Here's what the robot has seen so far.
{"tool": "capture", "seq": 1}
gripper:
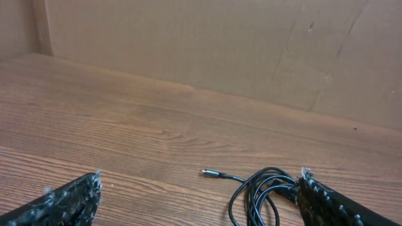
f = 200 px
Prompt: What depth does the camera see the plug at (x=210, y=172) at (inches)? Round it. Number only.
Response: 13

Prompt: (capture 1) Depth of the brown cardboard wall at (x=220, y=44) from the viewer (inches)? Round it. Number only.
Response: 22

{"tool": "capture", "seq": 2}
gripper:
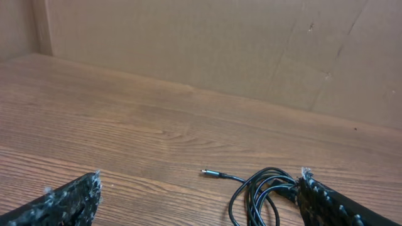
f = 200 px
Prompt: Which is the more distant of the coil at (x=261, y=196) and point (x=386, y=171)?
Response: point (x=386, y=171)

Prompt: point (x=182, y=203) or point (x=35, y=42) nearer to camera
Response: point (x=182, y=203)

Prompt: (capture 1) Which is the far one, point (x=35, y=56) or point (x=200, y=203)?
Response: point (x=35, y=56)

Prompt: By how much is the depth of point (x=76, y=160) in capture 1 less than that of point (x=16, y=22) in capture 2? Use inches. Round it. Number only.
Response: 10

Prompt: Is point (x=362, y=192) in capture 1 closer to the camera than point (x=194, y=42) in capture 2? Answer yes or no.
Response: Yes

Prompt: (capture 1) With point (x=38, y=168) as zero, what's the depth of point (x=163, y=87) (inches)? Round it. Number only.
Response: 11

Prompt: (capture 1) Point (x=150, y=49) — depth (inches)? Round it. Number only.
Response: 23

